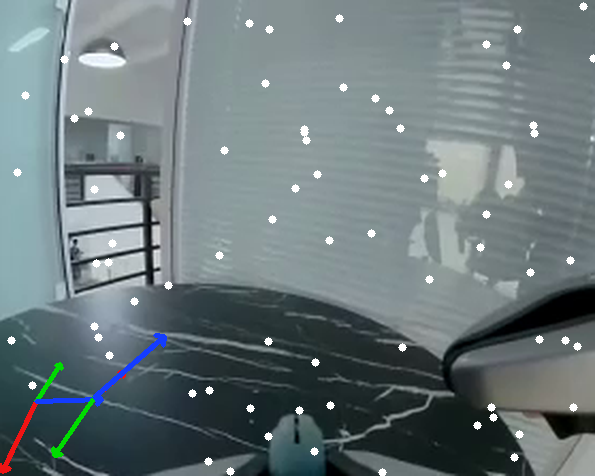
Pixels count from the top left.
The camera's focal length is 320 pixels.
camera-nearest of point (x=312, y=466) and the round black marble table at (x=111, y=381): Point (x=312, y=466)
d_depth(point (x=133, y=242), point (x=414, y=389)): 185cm
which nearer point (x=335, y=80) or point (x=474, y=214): Point (x=474, y=214)
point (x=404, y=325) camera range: 64cm
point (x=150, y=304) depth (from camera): 58cm
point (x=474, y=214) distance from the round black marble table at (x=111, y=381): 64cm
